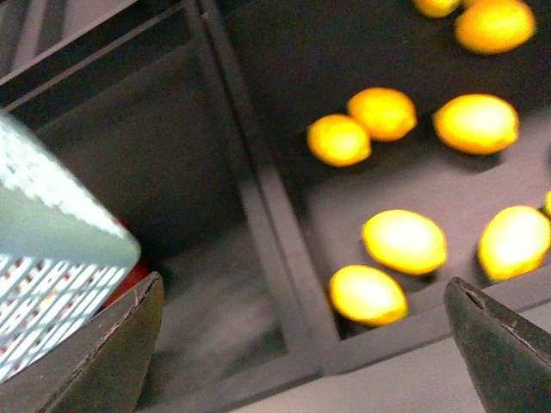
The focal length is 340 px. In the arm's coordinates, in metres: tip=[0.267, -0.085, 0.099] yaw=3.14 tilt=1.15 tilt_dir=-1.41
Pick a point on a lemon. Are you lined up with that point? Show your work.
Lemon: at (364, 294)
Going straight down, the gripper lands at: (383, 394)
Offset right in the picture: about 0.000 m
Offset up in the picture: about 0.079 m
Picture right, in the arm's axes = (cos(yaw), sin(yaw)) = (cos(3.14), sin(3.14)) = (-1.000, 0.002)
Picture up, in the arm's axes = (-sin(yaw), cos(yaw)) = (-0.002, -1.000)
Move = offset right * picture right + offset up * picture up = 0.000 * (-1.000, 0.002) + 0.079 * (-0.002, -1.000) = (0.000, -0.079) m
Target = tip + move = (0.267, -0.085) + (0.000, -0.079) = (0.267, -0.164) m
Length of the move = sqrt(0.000^2 + (-0.079)^2) = 0.079 m
Lined up (within 0.02 m)? 0.079 >= 0.02, so no
